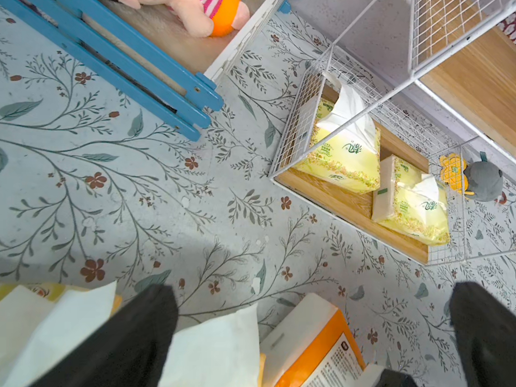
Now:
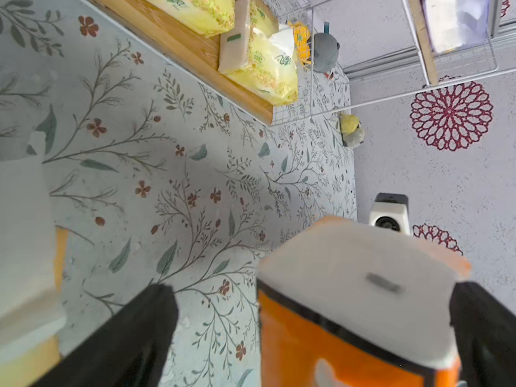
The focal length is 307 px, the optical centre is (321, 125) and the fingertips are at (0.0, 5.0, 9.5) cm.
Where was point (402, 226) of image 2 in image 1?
out of view
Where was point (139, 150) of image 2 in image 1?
[313, 290]
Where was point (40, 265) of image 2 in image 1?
[249, 379]
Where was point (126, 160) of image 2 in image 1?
[303, 299]
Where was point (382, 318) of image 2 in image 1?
out of view
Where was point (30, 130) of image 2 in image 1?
[253, 277]
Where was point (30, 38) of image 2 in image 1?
[257, 217]
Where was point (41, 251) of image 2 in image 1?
[250, 369]
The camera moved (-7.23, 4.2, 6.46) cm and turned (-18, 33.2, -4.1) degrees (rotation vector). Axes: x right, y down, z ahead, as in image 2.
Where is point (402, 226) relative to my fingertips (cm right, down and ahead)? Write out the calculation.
In image 1: out of view, so can't triangulate
Depth by eye ~ 27.2 cm
Right of the camera ~ 7.2 cm
Down from the camera ~ 8.4 cm
Offset = (right, down, depth) - fingertips = (7.2, 8.4, 27.2) - (0.0, 5.0, 9.5) = (7.2, 3.4, 17.7) cm
Between the fingers? no
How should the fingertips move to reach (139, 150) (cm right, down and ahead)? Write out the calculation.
In image 1: (313, 290)
Lens distortion: small, but non-square pixels can throw off triangulation
Depth by eye ~ 26.9 cm
Right of the camera ~ -15.8 cm
Down from the camera ~ 2.0 cm
Offset = (right, down, depth) - fingertips = (-15.8, 2.0, 26.9) - (0.0, 5.0, 9.5) = (-15.8, -3.0, 17.4) cm
Between the fingers? no
